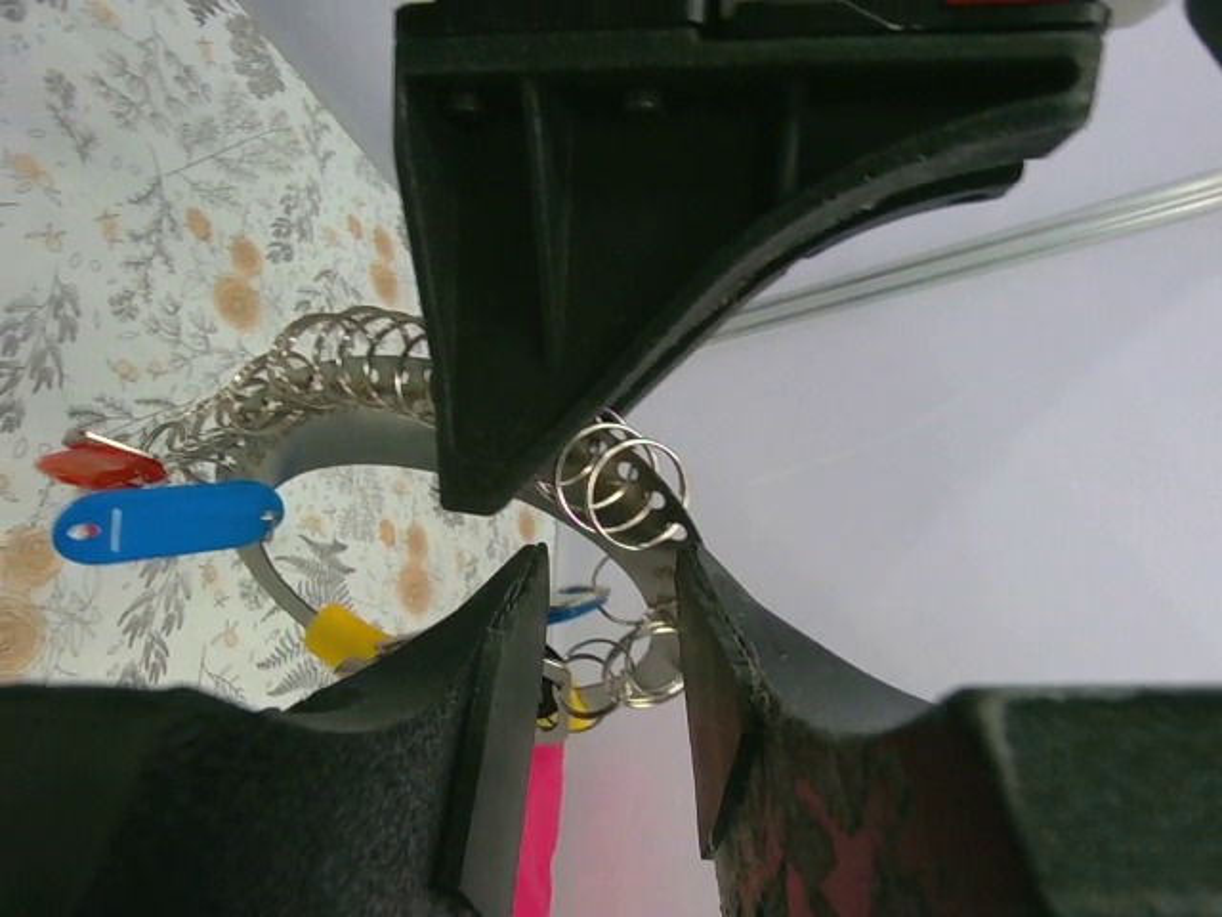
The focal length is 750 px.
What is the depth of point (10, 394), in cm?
37.0
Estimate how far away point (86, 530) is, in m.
0.156
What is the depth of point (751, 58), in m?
0.100
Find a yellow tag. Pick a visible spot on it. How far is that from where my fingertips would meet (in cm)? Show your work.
Where the fingertips would meet: at (614, 560), depth: about 14.9 cm
Yellow tag: at (337, 635), depth: about 19.4 cm
Forward = object depth - fingertip depth = 19.4 - 14.9 = 4.5 cm
Right of the fingertips: about -7.2 cm
Down from the fingertips: about 2.5 cm
Distance = sqrt(forward^2 + right^2 + down^2) = sqrt(4.5^2 + (-7.2)^2 + 2.5^2) = 8.9 cm
